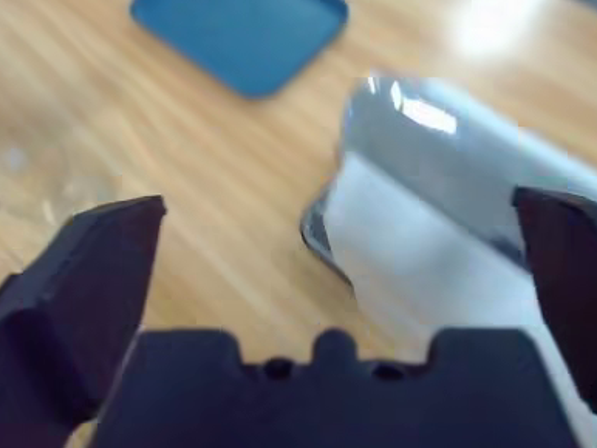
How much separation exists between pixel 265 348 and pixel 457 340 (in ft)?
1.150

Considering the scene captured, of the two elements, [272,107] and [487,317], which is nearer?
[487,317]

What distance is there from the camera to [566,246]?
0.097m

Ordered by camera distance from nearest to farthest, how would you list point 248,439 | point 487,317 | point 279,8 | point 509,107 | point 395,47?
point 248,439 < point 487,317 < point 509,107 < point 395,47 < point 279,8

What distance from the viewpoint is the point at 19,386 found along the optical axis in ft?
0.257

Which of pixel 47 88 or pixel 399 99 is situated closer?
pixel 399 99

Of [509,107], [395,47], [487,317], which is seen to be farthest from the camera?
[395,47]

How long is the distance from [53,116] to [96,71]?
0.070 meters

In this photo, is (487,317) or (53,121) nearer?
(487,317)

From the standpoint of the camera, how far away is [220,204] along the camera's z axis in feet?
1.484

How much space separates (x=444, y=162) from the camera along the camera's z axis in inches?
7.49

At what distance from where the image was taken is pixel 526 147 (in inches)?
7.59

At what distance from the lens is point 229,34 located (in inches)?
20.94

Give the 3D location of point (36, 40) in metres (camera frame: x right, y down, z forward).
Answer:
(-0.315, -0.221, 0.575)

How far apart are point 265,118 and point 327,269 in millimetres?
178

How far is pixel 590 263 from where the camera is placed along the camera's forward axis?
89mm

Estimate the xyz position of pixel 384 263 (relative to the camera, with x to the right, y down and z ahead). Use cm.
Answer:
(4.1, 1.9, 21.8)

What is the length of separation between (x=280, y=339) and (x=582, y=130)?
345mm

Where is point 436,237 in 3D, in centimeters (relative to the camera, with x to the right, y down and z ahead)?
(5.8, 0.6, 19.0)

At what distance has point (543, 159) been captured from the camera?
0.617 ft

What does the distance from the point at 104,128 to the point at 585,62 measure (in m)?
0.509

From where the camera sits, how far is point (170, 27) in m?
0.549

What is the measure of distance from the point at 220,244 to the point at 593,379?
374 millimetres
